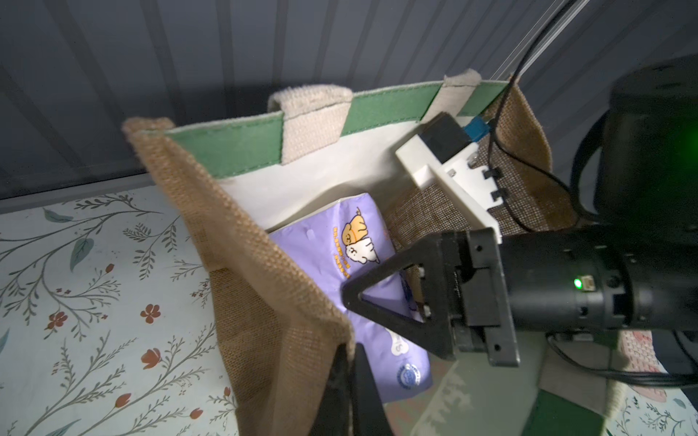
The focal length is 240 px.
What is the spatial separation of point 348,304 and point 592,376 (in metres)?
0.167

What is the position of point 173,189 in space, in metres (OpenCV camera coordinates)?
(-0.073, -0.011, 0.101)

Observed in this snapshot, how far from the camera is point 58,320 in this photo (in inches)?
8.76

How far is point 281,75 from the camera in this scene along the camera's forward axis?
30.3cm

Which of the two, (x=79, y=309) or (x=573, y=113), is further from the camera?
(x=573, y=113)

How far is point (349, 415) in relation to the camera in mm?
71

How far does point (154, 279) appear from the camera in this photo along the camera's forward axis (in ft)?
0.854

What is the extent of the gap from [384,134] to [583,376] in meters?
0.204

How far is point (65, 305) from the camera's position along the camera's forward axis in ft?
0.749

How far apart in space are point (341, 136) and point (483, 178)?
0.348ft

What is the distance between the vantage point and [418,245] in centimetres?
14.2

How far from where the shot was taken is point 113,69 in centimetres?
21.9

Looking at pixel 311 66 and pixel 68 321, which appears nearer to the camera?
pixel 68 321

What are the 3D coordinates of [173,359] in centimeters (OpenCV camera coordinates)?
(-17.0, 12.9, 23.8)

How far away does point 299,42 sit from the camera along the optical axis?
28.0 centimetres

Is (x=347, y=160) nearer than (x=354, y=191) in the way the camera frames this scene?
Yes

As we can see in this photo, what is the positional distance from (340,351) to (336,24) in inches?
12.72
